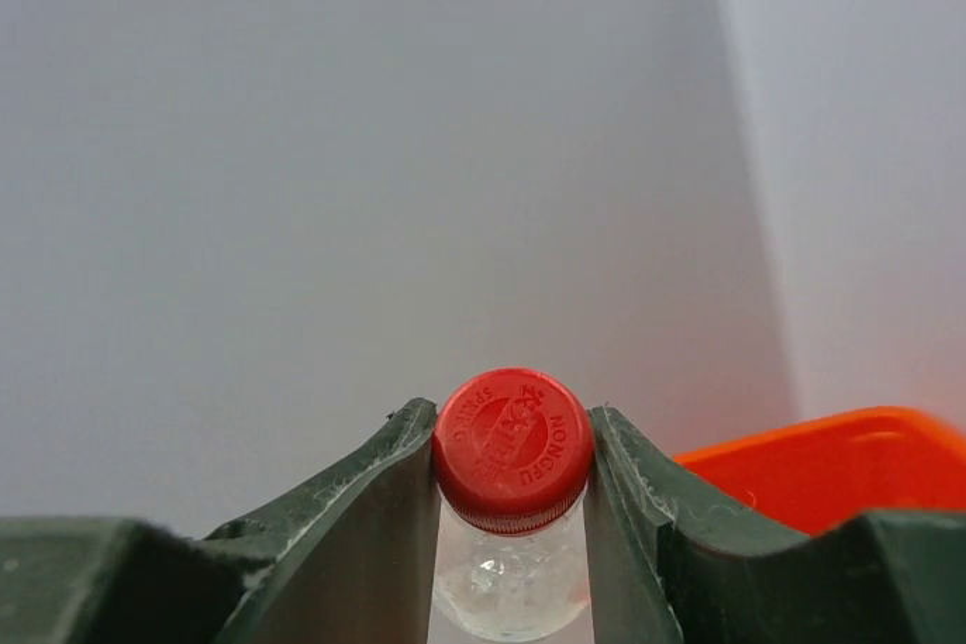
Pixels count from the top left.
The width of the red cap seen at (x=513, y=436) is 3.0 cm.
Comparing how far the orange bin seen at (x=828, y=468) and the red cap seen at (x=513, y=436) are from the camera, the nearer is the red cap.
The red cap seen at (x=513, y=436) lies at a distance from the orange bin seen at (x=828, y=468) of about 57.8 cm.
